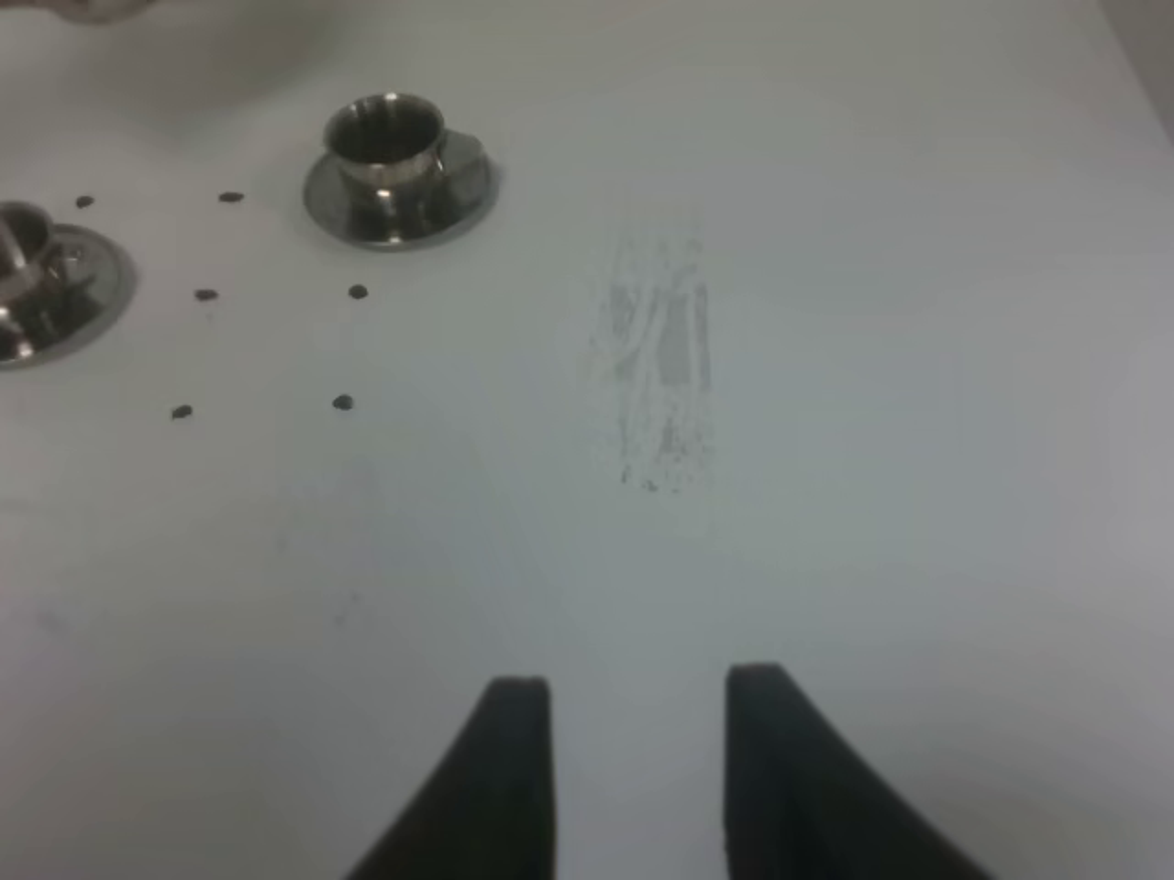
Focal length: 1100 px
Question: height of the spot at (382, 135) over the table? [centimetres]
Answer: Its height is 2.9 centimetres.

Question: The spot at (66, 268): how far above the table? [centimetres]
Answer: Its height is 1.7 centimetres.

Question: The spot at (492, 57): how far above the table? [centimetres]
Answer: It's 0.0 centimetres up.

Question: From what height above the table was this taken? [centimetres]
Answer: The camera is at 34.5 centimetres.

